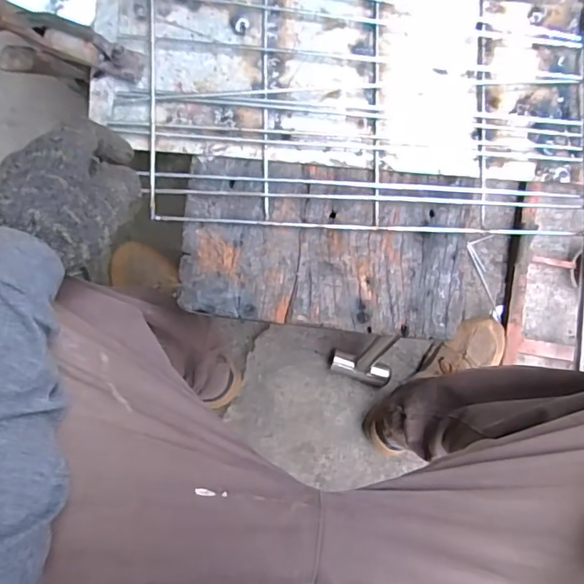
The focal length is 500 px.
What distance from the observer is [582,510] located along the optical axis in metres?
0.33

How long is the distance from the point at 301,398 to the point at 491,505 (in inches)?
19.20

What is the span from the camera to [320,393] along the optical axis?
0.81 meters

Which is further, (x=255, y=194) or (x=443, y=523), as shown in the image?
(x=255, y=194)

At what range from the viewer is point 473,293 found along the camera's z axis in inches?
33.29

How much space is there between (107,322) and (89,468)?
0.12 m

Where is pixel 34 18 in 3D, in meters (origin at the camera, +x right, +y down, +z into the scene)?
(-0.201, -0.212, 0.452)

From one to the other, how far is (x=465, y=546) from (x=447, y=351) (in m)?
0.47

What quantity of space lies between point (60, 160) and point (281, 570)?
1.035 feet

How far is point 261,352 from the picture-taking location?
0.82m

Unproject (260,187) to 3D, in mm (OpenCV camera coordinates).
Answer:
(-24, -85, 448)

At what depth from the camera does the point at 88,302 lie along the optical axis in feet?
1.36

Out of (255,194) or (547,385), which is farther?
(547,385)

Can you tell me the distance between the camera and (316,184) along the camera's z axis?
1.475 feet

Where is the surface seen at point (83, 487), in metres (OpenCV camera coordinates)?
(-0.137, 0.133, 0.331)

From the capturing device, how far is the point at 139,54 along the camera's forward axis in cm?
45.1

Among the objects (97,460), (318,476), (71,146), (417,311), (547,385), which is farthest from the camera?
(318,476)

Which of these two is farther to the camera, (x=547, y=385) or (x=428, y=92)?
(x=547, y=385)

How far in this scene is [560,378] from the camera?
19.68 inches

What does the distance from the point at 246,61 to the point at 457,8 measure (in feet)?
0.64

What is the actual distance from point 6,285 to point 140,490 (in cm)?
15.3

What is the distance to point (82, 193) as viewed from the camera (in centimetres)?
35.0

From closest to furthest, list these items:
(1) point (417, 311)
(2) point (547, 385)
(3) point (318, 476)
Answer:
(1) point (417, 311)
(2) point (547, 385)
(3) point (318, 476)
